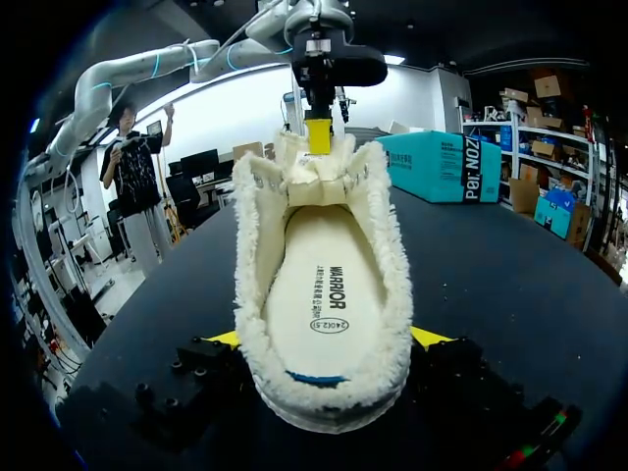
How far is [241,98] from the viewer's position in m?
2.34

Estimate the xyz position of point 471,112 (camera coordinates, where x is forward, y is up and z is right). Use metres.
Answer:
(2.246, 2.324, 2.431)

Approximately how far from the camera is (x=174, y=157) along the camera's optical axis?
8.131 ft

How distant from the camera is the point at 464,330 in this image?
105 mm

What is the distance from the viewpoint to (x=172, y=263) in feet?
0.74

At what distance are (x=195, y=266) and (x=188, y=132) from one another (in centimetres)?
356.7

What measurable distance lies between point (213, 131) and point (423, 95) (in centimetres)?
351.3

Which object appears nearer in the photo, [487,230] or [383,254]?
[383,254]

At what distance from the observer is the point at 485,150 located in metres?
0.32

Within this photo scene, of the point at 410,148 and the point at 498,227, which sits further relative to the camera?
the point at 410,148

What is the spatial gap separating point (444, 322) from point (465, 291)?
0.04m

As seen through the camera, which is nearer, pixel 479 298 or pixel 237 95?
pixel 479 298

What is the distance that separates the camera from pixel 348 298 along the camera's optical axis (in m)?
0.10

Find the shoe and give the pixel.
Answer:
[324, 246]

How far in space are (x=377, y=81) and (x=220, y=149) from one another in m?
3.28

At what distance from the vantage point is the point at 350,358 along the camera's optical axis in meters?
0.07

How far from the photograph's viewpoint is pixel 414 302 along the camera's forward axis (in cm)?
13.7

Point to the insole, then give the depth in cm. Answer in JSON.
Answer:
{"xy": [329, 288], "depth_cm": 10.6}

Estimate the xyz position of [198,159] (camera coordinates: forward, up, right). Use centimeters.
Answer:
(233.5, 130.2, -184.5)
